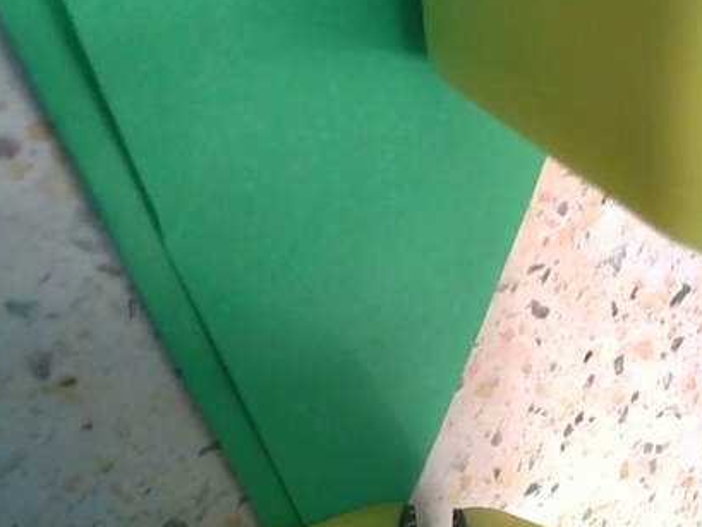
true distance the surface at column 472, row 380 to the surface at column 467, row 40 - 5 cm
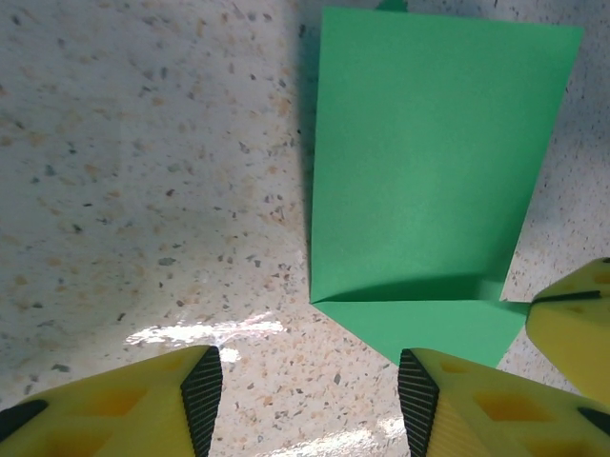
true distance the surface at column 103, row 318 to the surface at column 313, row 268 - 7 cm
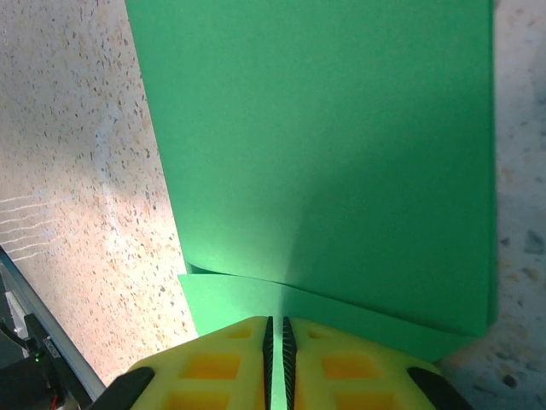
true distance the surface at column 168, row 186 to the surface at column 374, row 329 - 8 cm
